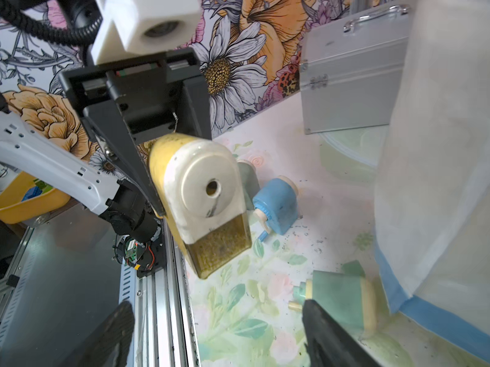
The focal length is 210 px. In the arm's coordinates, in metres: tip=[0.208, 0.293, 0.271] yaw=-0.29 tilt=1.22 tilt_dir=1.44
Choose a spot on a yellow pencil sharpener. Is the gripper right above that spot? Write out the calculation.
Yellow pencil sharpener: pixel (198, 184)
Going straight down, the gripper lands at: (291, 361)
Offset right in the image ≈ -0.002 m
Offset up in the image ≈ 0.053 m
Image right, in the arm's axes = (cos(yaw), sin(yaw)) = (cos(-0.29), sin(-0.29)) = (0.958, -0.286)
Image up, in the arm's axes = (-sin(yaw), cos(yaw)) = (0.286, 0.958)
Move = offset right × image right + offset up × image up = -0.002 × (0.958, -0.286) + 0.053 × (0.286, 0.958) = (0.013, 0.051) m
Goal = tip + move = (0.208, 0.293) + (0.013, 0.051) = (0.221, 0.344) m
Length of the move = √(0.013² + 0.051²) = 0.053 m
Lined up (within 0.02 m)? 0.053 ≥ 0.02, so no
